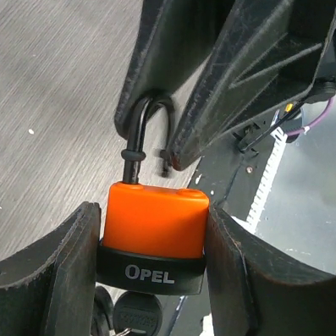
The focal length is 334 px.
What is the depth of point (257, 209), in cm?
48.0
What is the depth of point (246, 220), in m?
0.467
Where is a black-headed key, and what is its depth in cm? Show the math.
Position in the image: (134, 318)
Endpoints: (112, 313), (162, 321)
Size in the image = sqrt((162 - 112)^2 + (321 - 313)^2) = 51 px
True size: about 2.0 cm
Distance = focal length * true size / size in the image = 334 * 2.0 / 51 = 13.1 cm
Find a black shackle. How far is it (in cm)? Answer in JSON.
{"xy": [140, 131], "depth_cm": 13.7}
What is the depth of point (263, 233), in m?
0.482
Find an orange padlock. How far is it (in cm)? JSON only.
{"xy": [157, 220], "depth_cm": 13.0}
